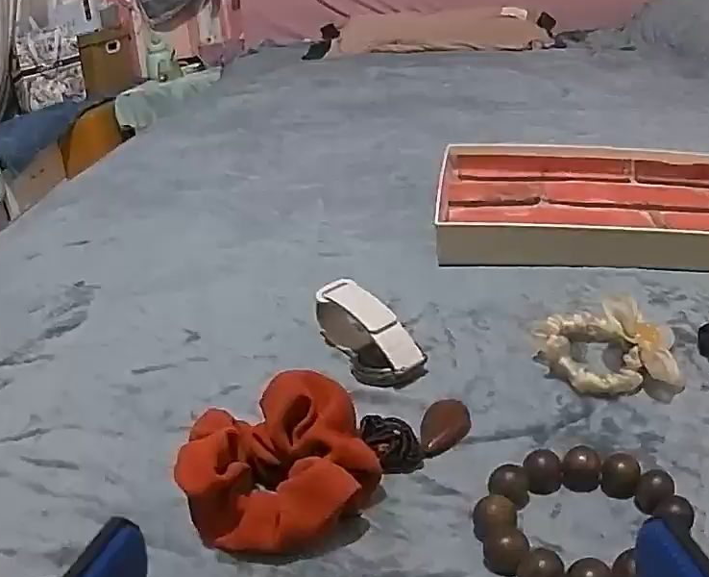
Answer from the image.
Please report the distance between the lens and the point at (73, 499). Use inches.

Approximately 10.9 in

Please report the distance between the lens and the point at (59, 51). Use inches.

Approximately 74.0 in

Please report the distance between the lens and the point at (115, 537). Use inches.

Approximately 3.7 in

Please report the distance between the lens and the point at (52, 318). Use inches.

Approximately 18.1 in

